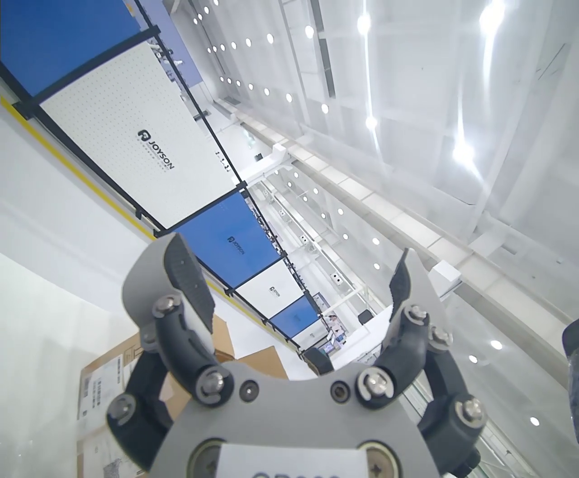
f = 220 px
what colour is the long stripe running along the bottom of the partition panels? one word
yellow
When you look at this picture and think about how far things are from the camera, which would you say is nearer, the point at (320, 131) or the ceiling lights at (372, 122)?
the ceiling lights at (372, 122)
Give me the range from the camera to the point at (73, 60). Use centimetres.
139 cm
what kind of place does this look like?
a big indoor industrial hall
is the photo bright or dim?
it's bright, with some glare from the lights overhead.
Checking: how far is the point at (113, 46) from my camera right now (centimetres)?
145 cm
